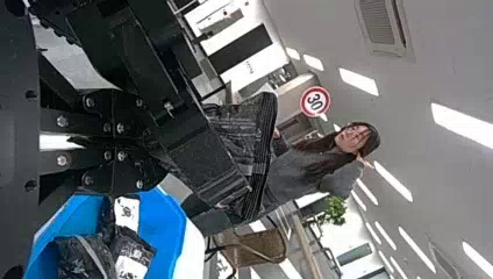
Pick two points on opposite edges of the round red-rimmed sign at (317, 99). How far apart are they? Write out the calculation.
Actual size ≈ 47.6 cm
Edge pixels: (304, 113), (327, 90)
Size in the image = √((327 − 304)² + (113 − 90)²) = 33 px
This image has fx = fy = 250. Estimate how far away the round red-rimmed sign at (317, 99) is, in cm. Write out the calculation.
Depth = focal length × actual size / size in the image = 250 × 47.6 / 33 = 360.6 cm
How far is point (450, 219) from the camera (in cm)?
342.5
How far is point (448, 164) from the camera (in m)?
2.935
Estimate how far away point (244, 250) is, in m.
1.744
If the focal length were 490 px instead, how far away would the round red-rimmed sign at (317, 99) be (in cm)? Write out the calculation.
Depth = focal length × actual size / size in the image = 490 × 47.6 / 33 = 706.8 cm
